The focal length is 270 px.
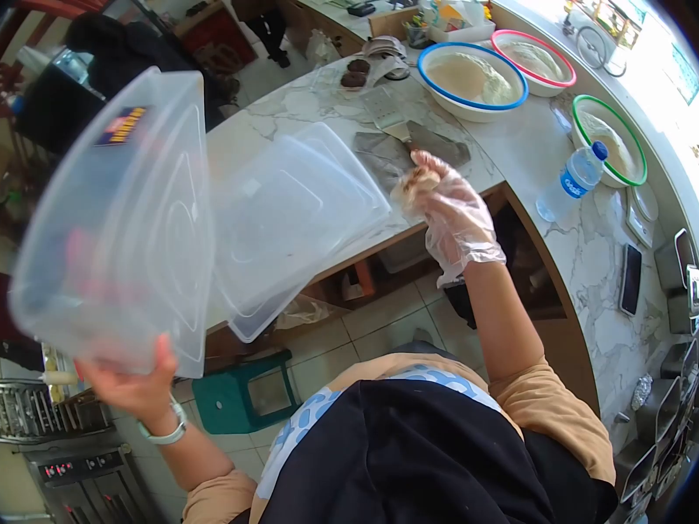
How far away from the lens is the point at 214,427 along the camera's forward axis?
2.818ft

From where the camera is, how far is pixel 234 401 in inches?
33.72

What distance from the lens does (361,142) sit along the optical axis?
0.575 meters

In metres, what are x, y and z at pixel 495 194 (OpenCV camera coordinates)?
(0.337, -0.154, 0.542)

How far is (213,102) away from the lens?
1364mm

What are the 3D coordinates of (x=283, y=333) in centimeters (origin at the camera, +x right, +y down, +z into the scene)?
(-34.7, 37.5, 135.3)

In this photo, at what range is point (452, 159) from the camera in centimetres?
50.0

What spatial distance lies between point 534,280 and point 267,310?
0.756 m

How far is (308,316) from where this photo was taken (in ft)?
3.128

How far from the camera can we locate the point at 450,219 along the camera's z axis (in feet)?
0.875

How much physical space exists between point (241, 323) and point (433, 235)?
1.201ft

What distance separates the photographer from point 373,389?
0.249 m

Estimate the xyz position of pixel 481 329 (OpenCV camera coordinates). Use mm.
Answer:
(174, 87, 314)

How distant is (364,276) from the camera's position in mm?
1047

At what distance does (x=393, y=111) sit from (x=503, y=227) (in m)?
0.445
